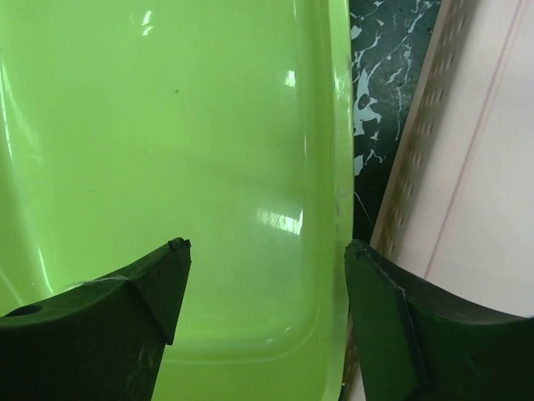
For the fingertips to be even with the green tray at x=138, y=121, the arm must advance 5.0 inches.
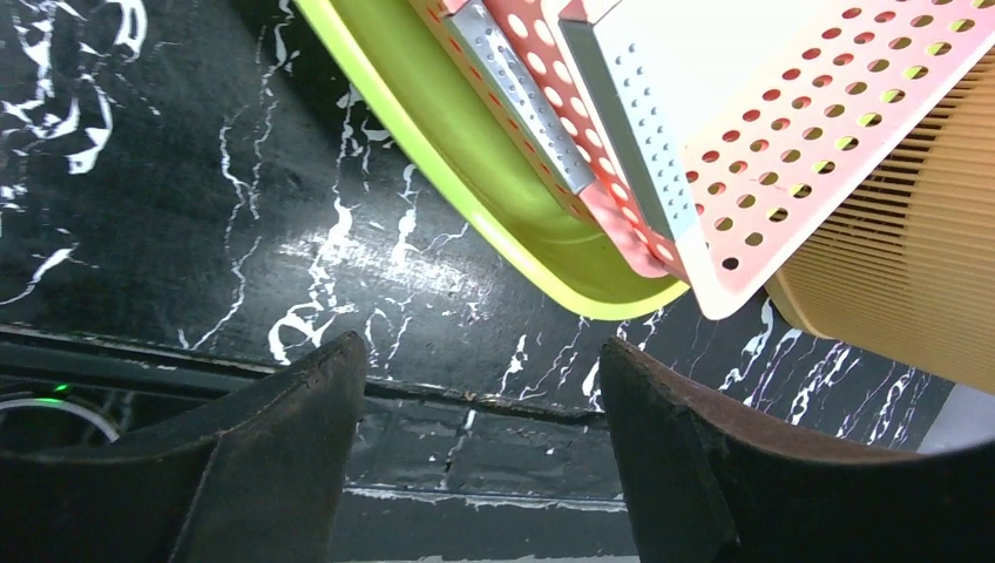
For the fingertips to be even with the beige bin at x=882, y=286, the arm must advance 4.3 inches.
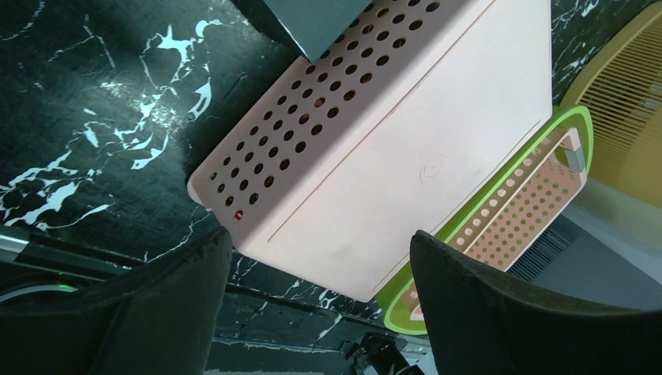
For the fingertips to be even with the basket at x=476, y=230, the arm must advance 5.5 inches.
